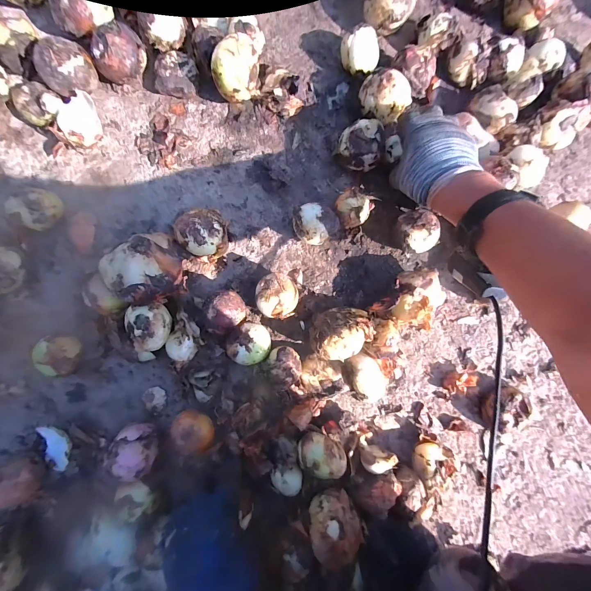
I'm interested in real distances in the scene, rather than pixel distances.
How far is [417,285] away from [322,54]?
407mm

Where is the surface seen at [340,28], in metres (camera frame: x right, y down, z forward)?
(0.075, -0.441, 0.476)

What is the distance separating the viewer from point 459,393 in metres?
0.423

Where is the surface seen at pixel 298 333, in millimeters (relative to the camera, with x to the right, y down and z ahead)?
(4, 57, 435)

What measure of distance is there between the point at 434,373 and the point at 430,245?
0.193 m

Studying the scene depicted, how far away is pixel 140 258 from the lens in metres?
0.360

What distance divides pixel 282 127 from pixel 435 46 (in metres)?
0.267

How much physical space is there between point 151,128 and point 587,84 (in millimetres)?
654

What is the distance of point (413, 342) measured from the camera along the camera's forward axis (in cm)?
44.3

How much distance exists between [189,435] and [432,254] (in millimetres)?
431

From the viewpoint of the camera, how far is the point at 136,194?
435 millimetres

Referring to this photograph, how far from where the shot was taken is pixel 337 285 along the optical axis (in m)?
0.442

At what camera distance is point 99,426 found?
40.2 centimetres

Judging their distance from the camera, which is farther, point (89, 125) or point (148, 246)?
point (89, 125)

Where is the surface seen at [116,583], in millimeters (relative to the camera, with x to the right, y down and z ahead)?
(-237, 381, 382)

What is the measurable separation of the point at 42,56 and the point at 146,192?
20.1cm

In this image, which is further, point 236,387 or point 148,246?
point 236,387

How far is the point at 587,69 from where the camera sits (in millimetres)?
427

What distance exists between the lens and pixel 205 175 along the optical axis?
0.442 metres

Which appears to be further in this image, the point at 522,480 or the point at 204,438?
the point at 522,480

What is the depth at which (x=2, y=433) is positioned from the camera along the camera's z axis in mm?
396
